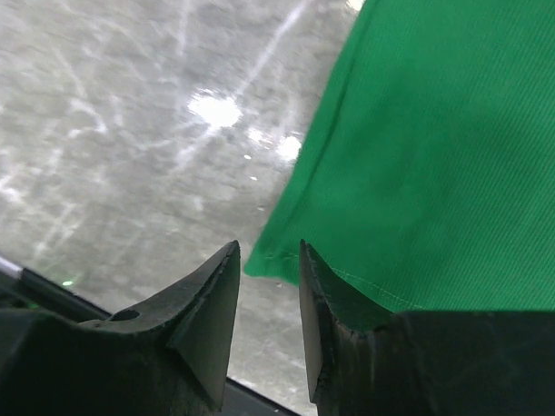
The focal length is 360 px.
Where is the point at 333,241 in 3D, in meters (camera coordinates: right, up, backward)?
(0.027, -0.016, -0.174)

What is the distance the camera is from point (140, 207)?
198 mm

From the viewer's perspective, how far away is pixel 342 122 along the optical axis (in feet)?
0.507

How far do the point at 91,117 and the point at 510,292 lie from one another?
0.221 meters

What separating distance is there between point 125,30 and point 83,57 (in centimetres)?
2.9

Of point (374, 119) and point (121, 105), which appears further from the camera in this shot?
point (121, 105)

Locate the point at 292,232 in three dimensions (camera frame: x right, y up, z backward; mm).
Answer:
(8, -12, -179)

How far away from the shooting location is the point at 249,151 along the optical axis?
17.1 cm

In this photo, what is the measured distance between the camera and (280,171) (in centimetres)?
17.0

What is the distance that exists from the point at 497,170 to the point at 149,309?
138 mm

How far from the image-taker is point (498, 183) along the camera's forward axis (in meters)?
0.144

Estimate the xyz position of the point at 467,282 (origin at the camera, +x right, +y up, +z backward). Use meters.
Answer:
(0.087, -0.034, -0.161)

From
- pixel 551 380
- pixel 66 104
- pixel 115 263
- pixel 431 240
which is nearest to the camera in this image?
pixel 551 380

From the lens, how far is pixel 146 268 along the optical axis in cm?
21.2

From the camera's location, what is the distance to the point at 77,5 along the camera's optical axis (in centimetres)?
16.8

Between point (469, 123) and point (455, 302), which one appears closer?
point (469, 123)

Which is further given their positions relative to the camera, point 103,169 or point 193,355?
point 103,169

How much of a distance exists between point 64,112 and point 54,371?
0.620ft

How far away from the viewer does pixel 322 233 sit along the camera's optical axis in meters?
0.174

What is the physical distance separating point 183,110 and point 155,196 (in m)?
0.051

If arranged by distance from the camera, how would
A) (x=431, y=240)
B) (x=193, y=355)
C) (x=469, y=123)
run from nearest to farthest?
(x=193, y=355), (x=469, y=123), (x=431, y=240)

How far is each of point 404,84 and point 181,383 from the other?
0.431ft

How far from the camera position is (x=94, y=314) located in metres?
0.234
